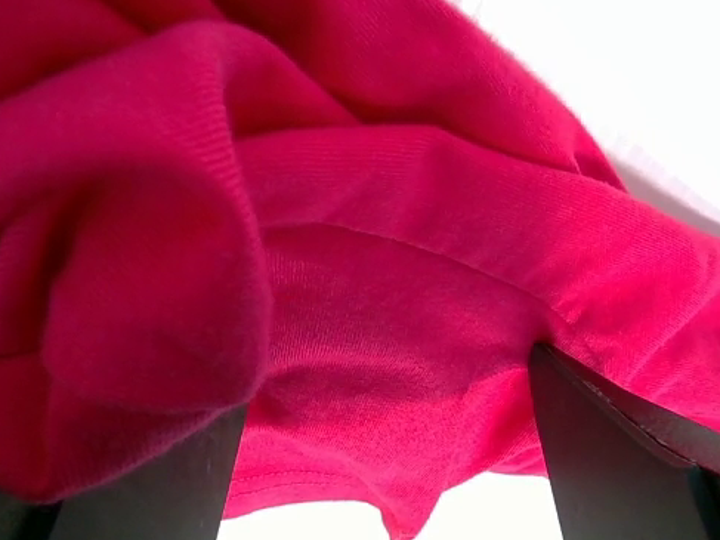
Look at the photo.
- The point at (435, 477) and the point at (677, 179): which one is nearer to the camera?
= point at (677, 179)
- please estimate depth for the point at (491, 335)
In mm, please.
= 147
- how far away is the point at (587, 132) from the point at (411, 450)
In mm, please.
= 98
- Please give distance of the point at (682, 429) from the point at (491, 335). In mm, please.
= 65
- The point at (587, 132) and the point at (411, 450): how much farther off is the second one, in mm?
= 40
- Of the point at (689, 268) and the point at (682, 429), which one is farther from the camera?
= point at (689, 268)
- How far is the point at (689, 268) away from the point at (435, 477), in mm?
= 95
